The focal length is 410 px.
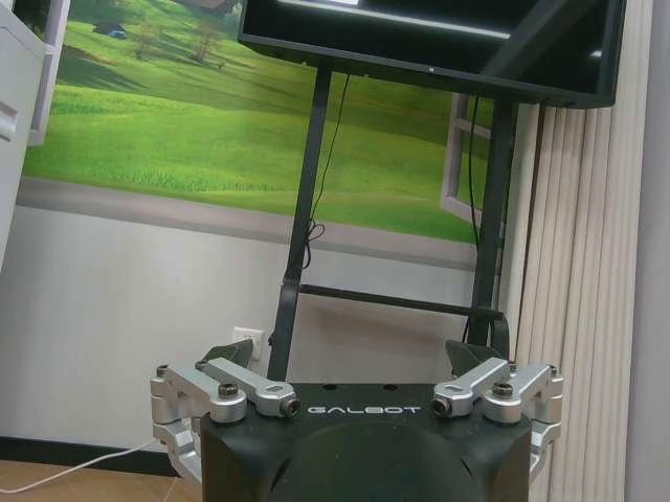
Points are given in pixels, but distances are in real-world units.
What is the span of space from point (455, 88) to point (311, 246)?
578 millimetres

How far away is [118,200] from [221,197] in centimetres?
28.6

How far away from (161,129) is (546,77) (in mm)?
1044

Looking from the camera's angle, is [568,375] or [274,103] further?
[274,103]

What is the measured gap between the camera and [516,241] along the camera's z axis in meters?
1.14

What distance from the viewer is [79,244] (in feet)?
3.74

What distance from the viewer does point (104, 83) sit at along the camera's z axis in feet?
3.83

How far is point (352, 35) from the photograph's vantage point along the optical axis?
99.2 centimetres

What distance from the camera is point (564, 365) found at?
1084 millimetres

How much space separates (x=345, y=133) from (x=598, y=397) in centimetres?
102.4

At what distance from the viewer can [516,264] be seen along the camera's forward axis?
1.13 m

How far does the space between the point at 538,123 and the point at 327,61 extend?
0.64 metres

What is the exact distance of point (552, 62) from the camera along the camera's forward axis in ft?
3.35

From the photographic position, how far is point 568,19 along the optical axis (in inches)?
40.55

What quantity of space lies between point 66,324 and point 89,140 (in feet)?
1.71

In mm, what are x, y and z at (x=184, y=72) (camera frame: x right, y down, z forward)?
(-421, -533, 1190)

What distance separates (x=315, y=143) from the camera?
42.89 inches

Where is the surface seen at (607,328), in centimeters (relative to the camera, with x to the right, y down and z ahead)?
(76.8, 20.4, 111.9)

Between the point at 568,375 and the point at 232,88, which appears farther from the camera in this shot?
the point at 232,88

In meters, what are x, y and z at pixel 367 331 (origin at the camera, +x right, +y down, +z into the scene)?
(0.114, 0.225, 1.210)
